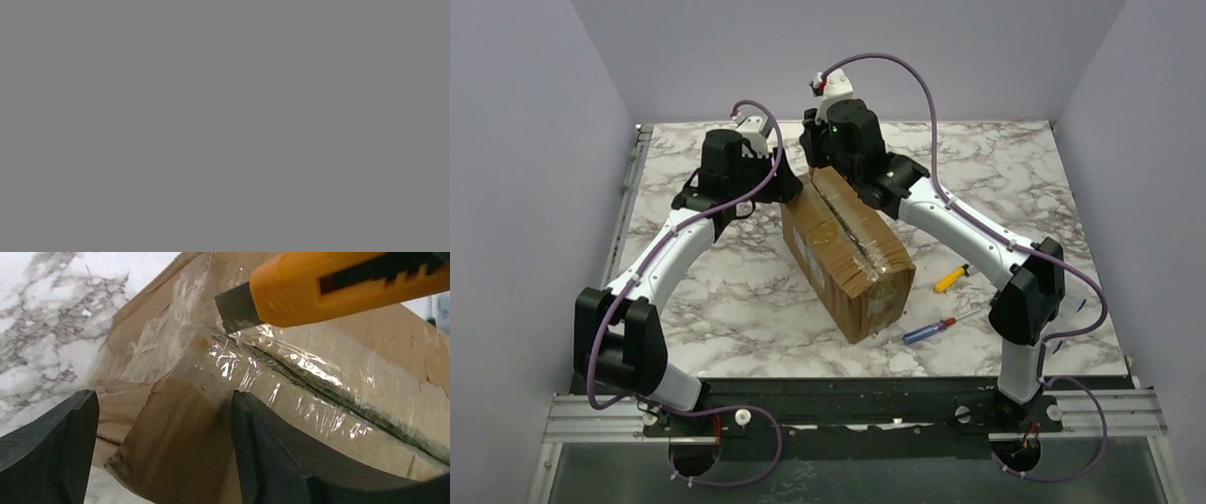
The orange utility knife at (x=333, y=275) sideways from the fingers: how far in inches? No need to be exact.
right by 2
